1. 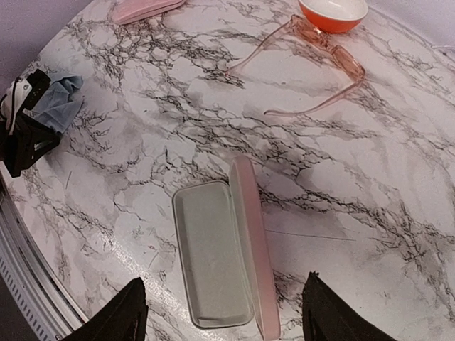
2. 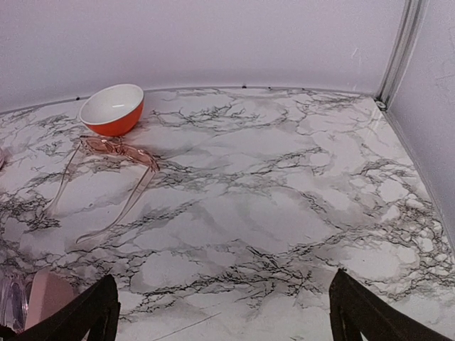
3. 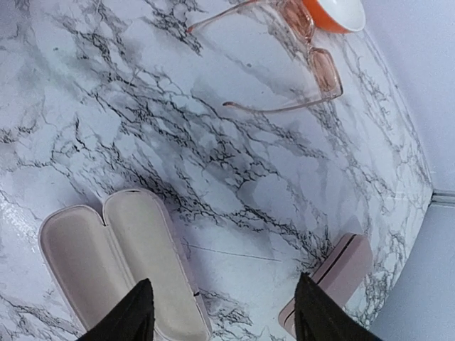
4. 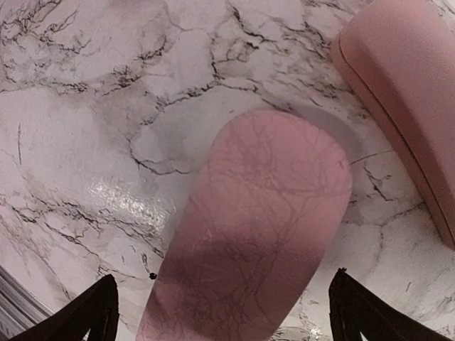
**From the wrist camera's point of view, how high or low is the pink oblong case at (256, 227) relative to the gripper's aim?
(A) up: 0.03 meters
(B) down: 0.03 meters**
(A)

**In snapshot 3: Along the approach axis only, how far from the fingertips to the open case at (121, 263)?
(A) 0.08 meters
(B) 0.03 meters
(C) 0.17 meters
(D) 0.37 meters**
(A)

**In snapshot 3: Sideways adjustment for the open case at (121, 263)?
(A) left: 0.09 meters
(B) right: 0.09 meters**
(A)

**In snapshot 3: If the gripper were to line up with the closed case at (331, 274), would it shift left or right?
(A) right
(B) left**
(A)

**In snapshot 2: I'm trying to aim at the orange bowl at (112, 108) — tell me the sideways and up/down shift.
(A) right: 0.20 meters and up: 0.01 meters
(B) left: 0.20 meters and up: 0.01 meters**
(B)

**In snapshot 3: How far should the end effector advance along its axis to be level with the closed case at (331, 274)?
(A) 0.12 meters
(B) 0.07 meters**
(A)

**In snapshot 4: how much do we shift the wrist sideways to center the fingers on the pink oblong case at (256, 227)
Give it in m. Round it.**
right: 0.01 meters

